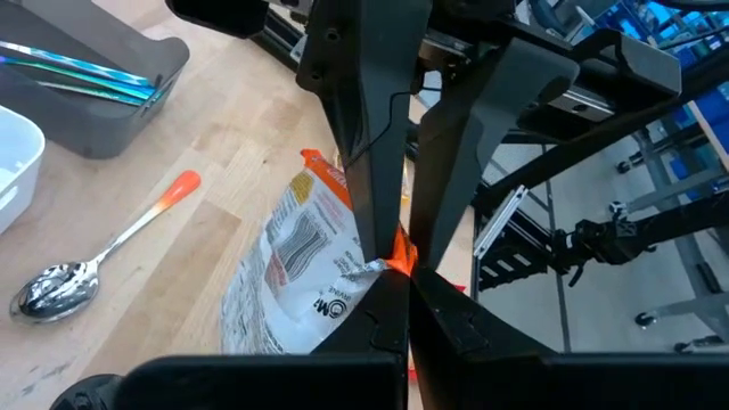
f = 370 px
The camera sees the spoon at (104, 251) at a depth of 32.7cm.
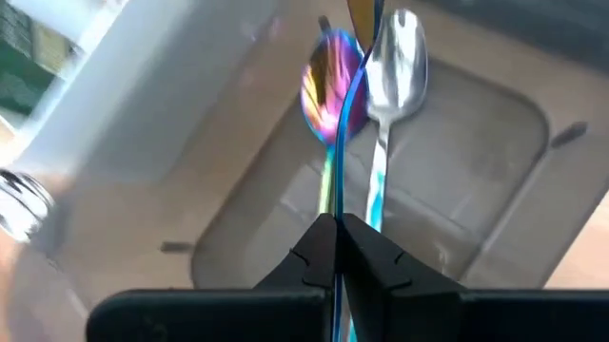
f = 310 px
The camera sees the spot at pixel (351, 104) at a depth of 14.0cm.
